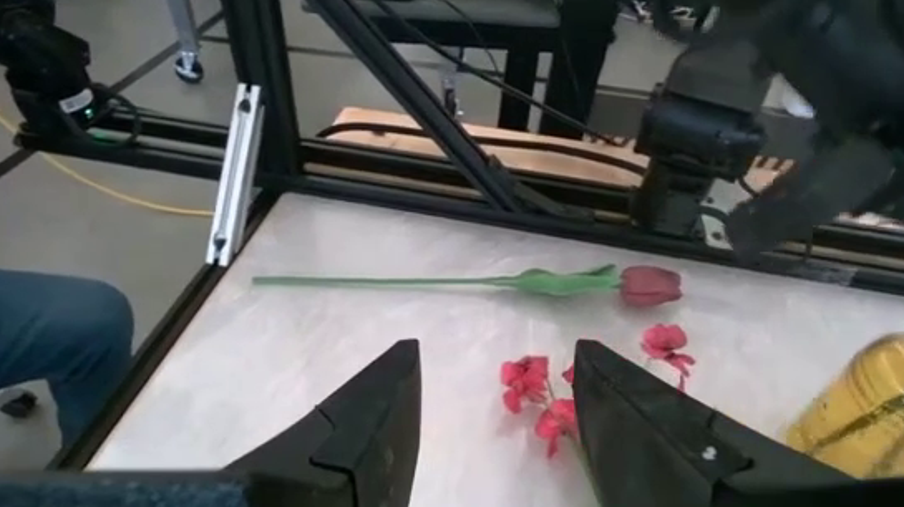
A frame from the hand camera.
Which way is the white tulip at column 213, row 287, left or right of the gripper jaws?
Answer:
The camera can't see the white tulip from here.
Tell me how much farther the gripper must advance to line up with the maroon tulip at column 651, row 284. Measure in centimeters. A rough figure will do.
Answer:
29 cm
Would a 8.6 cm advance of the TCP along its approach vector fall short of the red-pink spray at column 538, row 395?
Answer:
yes
